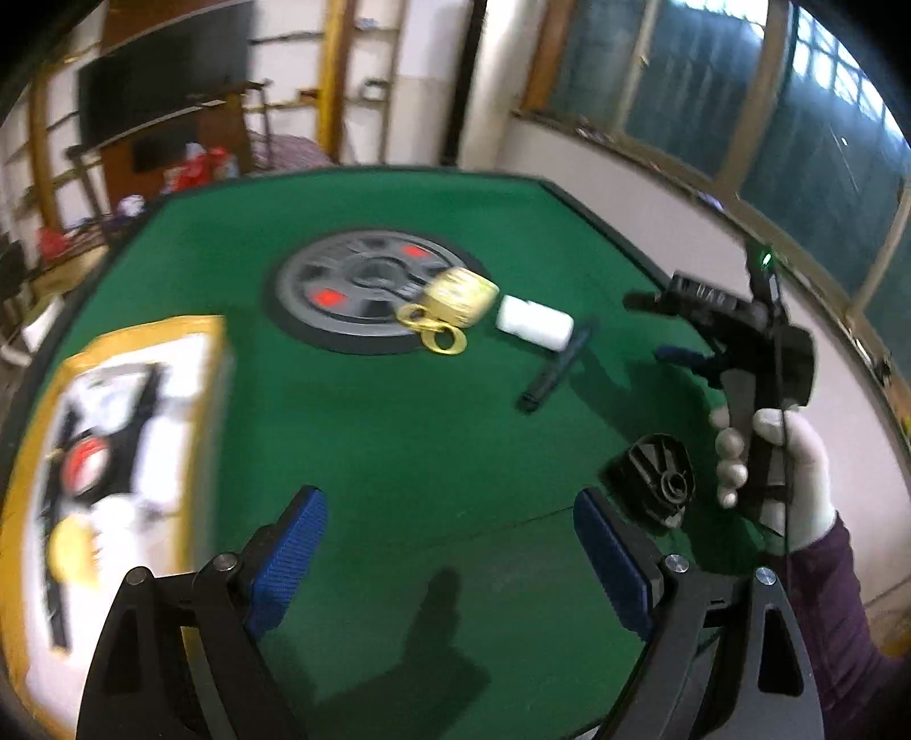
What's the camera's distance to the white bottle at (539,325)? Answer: 282 mm
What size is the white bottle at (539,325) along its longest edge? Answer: 64 mm
